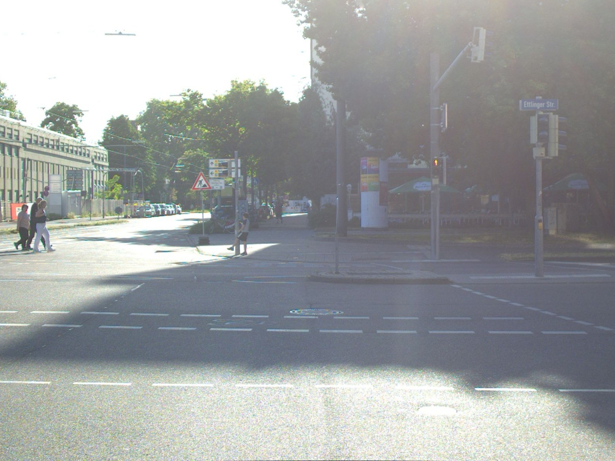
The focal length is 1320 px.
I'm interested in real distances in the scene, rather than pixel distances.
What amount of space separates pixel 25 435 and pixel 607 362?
6.96 m

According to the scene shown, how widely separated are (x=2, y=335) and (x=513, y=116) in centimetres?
3096

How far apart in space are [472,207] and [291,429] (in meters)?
68.7

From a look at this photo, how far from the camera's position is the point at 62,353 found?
540 inches

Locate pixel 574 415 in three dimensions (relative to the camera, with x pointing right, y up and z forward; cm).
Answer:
(206, -142, 1016)

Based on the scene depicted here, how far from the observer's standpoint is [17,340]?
15.0m

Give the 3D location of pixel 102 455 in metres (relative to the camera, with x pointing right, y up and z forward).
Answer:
(-1.29, -1.41, 8.32)

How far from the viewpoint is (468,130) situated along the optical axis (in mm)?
46579

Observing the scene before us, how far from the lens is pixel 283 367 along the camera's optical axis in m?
12.8

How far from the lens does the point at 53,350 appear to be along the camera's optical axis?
14034mm

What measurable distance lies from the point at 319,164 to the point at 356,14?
916 inches

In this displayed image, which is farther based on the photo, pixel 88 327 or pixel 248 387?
pixel 88 327

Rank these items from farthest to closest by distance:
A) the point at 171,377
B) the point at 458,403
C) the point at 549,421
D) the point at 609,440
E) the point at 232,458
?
the point at 171,377 → the point at 458,403 → the point at 549,421 → the point at 609,440 → the point at 232,458

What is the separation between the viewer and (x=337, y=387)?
11.6 m

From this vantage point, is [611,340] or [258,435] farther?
[611,340]

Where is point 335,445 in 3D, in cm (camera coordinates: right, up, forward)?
(19, -142, 876)

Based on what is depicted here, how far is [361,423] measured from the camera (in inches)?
378

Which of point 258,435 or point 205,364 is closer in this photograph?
point 258,435

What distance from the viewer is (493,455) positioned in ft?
28.0

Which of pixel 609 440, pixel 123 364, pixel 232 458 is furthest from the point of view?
pixel 123 364

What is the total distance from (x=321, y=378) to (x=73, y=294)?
34.2 feet

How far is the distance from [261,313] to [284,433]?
9.55 metres

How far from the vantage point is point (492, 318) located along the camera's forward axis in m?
18.3
